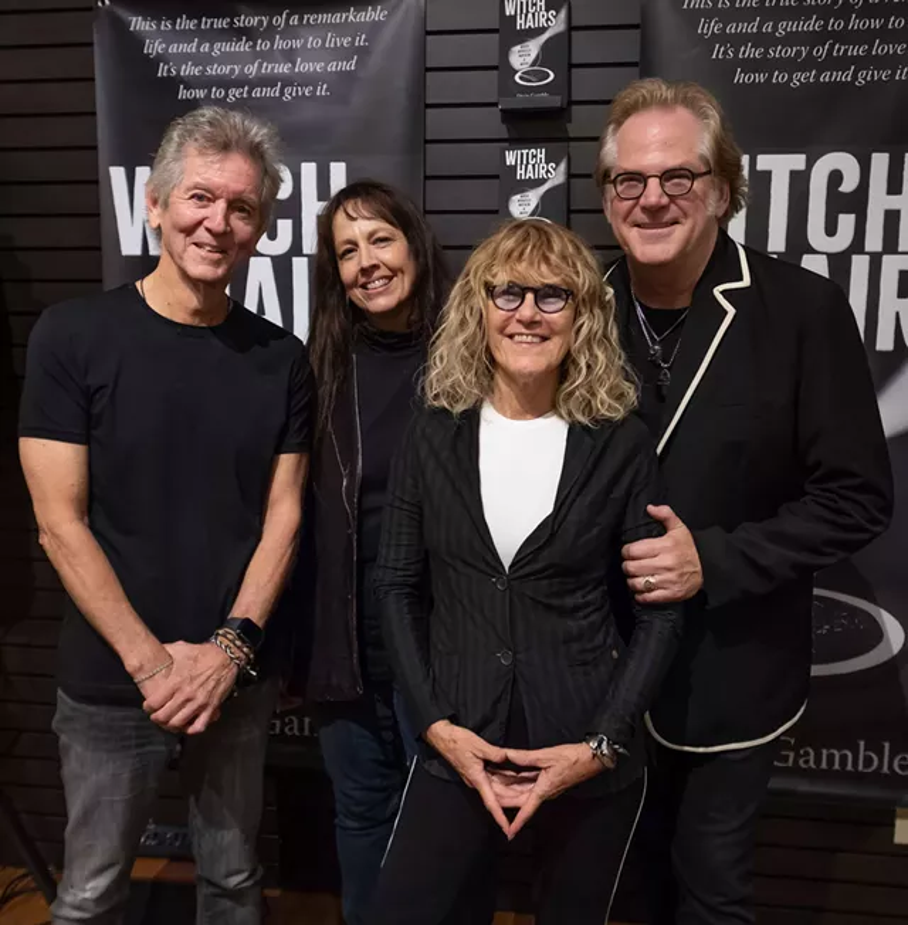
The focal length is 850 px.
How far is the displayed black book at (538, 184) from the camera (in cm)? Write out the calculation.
Edge pixels: (561, 143), (562, 225)
Real size ≈ 22.6 cm
Size in pixels = √((562 − 561)² + (225 − 143)²) = 82 px
Distance from the camera = focal length × real size / size in pixels = 850 × 22.6 / 82 = 234.3 cm
